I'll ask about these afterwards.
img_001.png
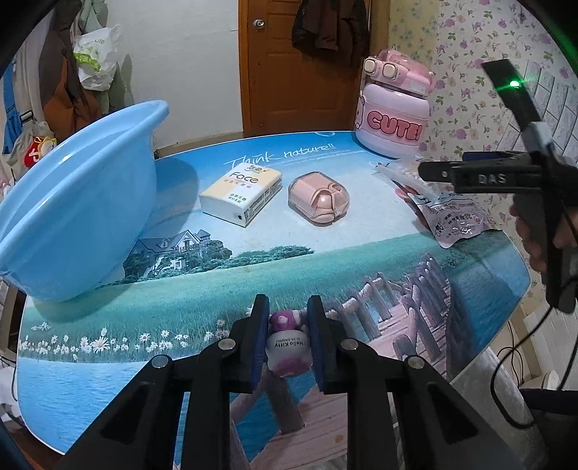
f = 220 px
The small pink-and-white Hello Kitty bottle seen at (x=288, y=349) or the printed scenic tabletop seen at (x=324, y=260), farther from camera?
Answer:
The printed scenic tabletop.
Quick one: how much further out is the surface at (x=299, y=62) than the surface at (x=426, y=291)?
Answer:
38.7 inches.
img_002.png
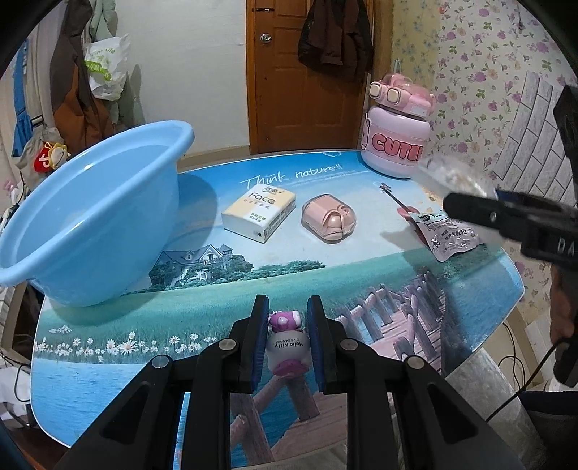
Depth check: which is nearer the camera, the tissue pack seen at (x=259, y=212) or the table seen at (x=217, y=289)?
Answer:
The table.
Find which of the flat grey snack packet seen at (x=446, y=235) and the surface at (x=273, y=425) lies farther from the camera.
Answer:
The flat grey snack packet seen at (x=446, y=235).
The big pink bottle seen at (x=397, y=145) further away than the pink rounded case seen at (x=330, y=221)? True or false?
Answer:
True.
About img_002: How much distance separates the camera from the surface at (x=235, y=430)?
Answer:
3.7 inches.
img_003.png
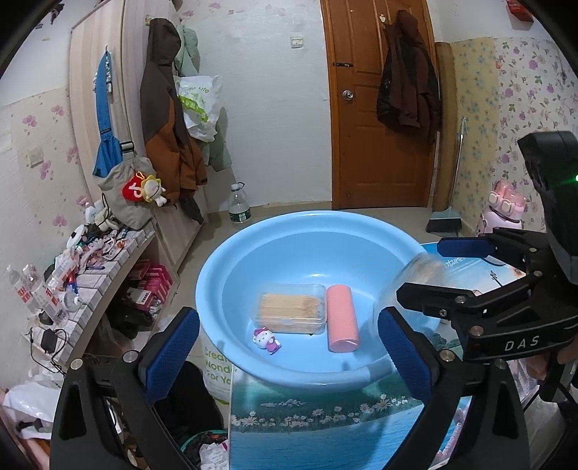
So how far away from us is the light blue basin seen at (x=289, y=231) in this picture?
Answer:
12.8 inches.
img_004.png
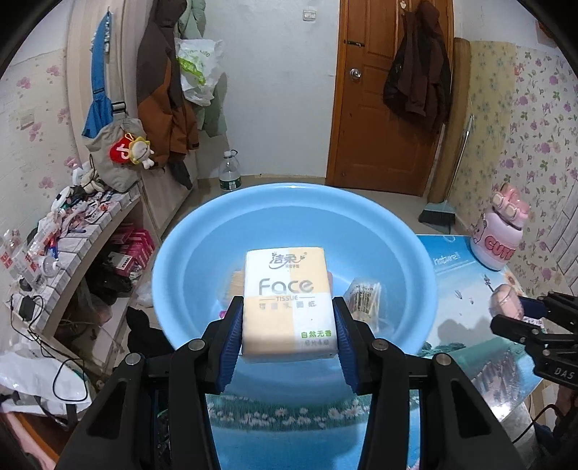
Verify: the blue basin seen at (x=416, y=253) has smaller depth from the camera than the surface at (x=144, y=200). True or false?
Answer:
True.
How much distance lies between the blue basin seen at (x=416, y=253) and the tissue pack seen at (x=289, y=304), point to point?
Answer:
5.9 inches.
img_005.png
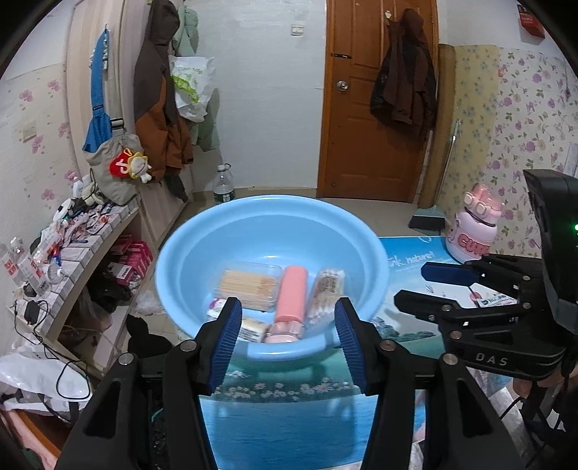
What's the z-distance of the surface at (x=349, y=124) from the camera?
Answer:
54.0 inches.
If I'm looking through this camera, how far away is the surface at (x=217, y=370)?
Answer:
2.8 inches.
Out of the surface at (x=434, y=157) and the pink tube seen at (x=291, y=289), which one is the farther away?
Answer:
The surface at (x=434, y=157).
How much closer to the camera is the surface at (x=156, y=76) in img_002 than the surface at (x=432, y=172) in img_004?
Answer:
22.4 inches.
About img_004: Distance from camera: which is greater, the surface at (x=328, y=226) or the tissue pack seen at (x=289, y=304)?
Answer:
The surface at (x=328, y=226).
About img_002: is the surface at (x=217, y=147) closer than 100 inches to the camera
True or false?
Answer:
True.
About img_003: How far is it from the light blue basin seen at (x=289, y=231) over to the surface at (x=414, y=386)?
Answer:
10.9 inches.
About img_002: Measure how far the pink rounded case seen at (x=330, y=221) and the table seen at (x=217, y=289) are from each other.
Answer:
4.3 inches.
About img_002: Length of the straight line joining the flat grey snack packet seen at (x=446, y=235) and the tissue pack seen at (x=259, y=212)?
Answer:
8.0 inches.
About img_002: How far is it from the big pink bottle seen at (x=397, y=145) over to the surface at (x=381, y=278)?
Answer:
8.1 inches.
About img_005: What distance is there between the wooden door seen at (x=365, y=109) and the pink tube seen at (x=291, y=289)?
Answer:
60.5 inches.
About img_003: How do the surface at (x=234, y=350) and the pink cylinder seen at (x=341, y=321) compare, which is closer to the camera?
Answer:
The surface at (x=234, y=350).
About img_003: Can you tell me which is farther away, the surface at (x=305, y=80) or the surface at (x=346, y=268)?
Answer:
The surface at (x=305, y=80).
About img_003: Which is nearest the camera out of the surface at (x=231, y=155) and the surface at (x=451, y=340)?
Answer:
The surface at (x=451, y=340).
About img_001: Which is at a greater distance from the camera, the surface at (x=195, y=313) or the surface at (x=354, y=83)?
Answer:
The surface at (x=354, y=83).
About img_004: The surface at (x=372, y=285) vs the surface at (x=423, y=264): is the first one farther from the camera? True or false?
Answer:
True.
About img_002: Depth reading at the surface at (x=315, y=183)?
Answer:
11.1 inches.
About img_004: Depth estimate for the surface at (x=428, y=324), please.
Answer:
5.0 inches.
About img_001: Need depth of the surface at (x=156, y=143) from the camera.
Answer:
50.3 inches.
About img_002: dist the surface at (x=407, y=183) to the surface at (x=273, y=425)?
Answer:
13.6 inches.
